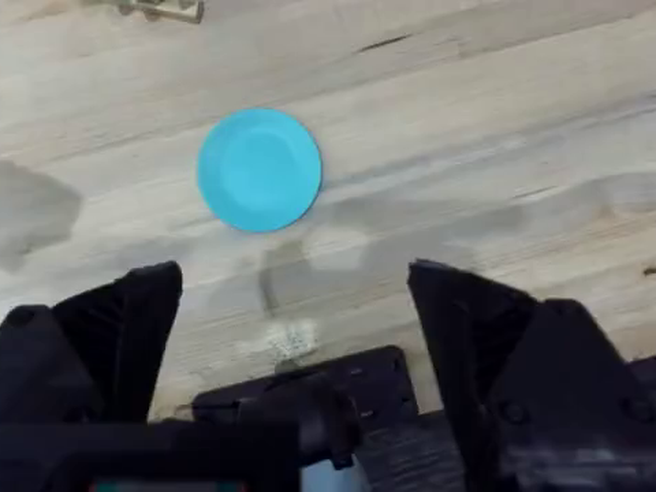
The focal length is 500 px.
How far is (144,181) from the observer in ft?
1.502

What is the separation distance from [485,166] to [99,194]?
0.363 m

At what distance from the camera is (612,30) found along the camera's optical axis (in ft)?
1.595

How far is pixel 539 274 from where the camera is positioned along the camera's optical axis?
0.481m

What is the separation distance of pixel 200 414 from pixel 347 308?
0.168 meters

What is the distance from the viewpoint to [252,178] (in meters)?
0.460

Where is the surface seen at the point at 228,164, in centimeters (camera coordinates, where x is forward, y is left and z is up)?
(45.8, 9.2, 7.6)

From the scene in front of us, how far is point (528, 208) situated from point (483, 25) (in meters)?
0.177

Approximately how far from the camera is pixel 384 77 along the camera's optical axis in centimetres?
47.2

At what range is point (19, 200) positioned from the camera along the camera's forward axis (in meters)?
0.450

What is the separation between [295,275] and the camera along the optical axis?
467 millimetres

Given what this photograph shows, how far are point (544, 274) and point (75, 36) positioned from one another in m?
0.494

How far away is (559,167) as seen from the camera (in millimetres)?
483

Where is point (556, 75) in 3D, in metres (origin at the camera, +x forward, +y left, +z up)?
(0.483, -0.213, 0.160)

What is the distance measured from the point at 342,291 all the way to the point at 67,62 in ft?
1.108

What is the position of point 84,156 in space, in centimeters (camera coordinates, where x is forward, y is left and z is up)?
(45.4, 22.9, 8.4)

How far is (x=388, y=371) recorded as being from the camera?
463 millimetres

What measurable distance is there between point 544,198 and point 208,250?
318 millimetres
